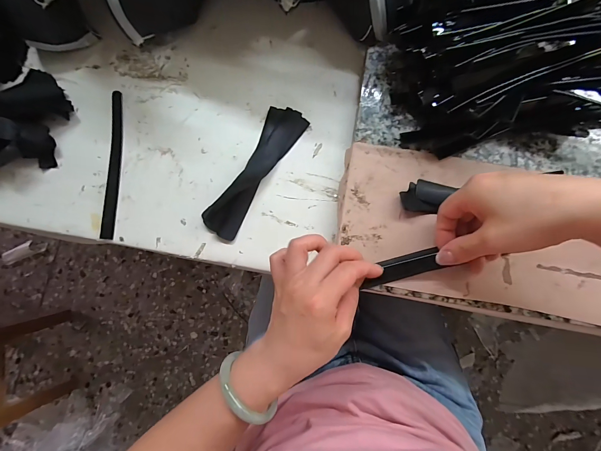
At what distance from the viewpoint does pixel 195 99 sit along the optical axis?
1.189 ft

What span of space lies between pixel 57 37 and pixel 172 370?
0.969 metres

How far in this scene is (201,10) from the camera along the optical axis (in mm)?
371

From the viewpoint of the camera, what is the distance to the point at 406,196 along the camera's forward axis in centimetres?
30.0

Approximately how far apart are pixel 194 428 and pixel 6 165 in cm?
35.9

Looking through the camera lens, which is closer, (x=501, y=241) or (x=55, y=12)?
(x=501, y=241)

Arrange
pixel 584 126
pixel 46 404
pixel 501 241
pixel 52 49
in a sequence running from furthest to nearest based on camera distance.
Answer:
pixel 46 404 > pixel 52 49 > pixel 584 126 > pixel 501 241

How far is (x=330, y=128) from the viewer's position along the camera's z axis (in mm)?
353

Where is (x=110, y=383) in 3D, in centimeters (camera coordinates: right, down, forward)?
(-63.3, 52.6, 98.7)

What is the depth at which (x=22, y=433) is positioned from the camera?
925 millimetres

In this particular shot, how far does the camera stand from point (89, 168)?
1.160 ft

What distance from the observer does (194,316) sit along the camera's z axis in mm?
1018

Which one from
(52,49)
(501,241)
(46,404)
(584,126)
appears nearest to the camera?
(501,241)

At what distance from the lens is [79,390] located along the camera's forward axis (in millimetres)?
985

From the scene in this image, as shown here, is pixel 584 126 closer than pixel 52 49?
Yes

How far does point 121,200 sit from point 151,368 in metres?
0.883

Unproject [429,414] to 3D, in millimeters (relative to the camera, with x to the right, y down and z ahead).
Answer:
(150, 220, 344)

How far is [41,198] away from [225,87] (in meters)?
0.256

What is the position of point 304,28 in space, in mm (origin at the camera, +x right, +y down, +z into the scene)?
(6, -247, 371)

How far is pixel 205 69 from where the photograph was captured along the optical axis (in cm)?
36.8

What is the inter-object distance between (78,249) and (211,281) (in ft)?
1.628

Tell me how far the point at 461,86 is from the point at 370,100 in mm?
94

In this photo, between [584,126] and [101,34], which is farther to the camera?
[101,34]
